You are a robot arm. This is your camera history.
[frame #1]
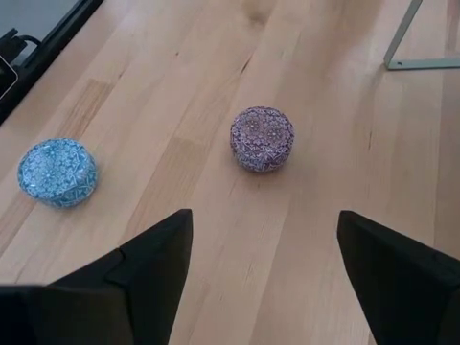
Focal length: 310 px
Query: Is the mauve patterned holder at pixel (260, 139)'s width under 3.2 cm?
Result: No
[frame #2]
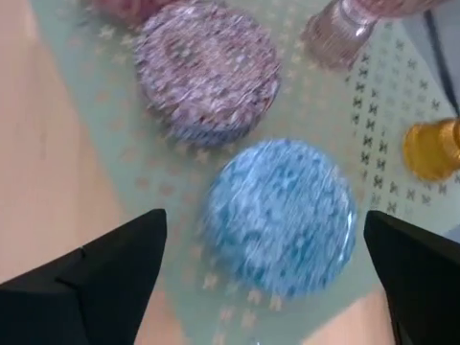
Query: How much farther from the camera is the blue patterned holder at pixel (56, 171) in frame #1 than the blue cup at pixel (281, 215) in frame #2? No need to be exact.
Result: 15 cm
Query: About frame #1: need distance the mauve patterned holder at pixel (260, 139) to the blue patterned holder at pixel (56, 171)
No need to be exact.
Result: About 18 cm
